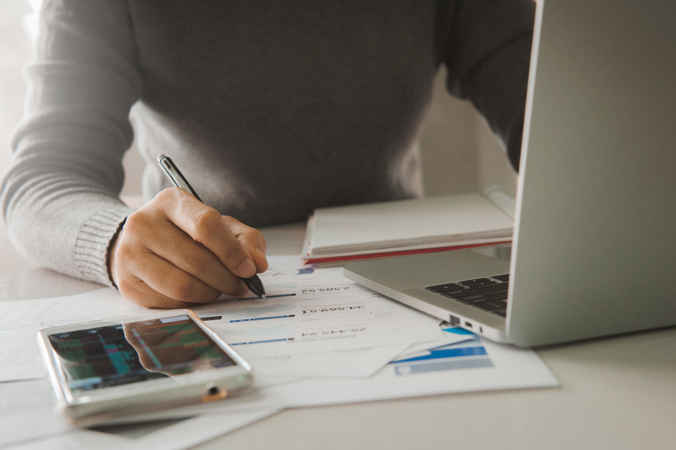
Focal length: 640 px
> what depth is the smartphone at
a. 5.0 in
b. 17.9 in
c. 11.7 in
d. 7.7 in
c
> Compute the depth of the pen in camera coordinates.
a. 4.5 in
b. 2.2 in
c. 9.1 in
d. 18.3 in
d
> Is it more than 30 in from the camera to the laptop keyboard?
a. Yes
b. No
b
